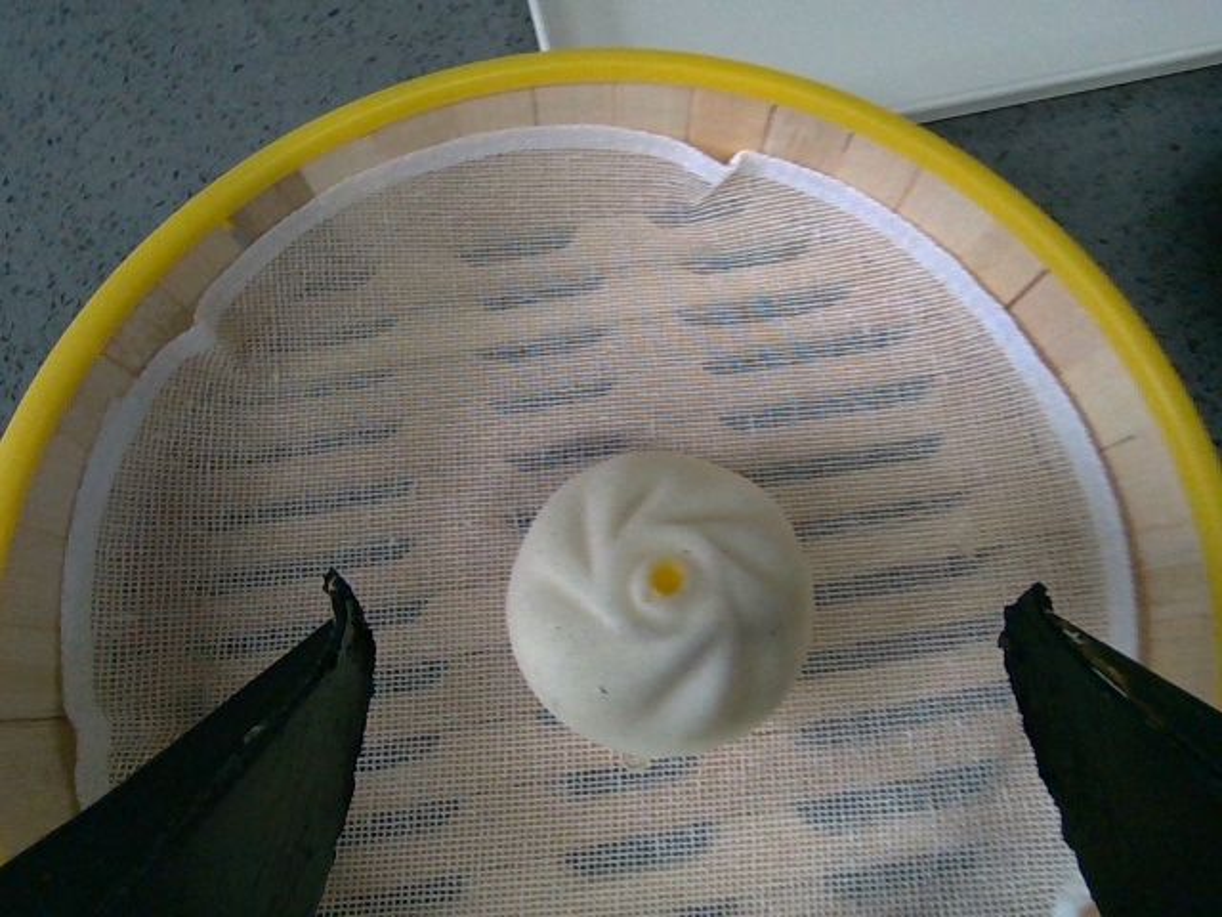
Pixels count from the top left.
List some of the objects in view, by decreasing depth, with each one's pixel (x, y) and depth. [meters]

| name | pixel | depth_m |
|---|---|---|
| white tray | [921, 60] | 0.226 |
| round bamboo steamer basket | [1161, 463] | 0.138 |
| white steamed bun | [659, 604] | 0.121 |

